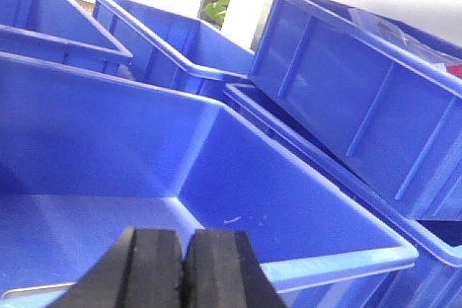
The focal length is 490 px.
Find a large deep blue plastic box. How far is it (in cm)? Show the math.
Location: (414, 129)
Endpoints: (347, 165), (414, 55)
Span in pixels = √((414 − 347)² + (165 − 55)²) = 129 px
True span ≈ 16.7 cm
Distance = focal length × true span ÷ span in pixels = 490 × 16.7 ÷ 129 = 63.4 cm
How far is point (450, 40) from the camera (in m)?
0.941
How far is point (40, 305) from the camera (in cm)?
22.2
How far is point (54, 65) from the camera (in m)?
0.535
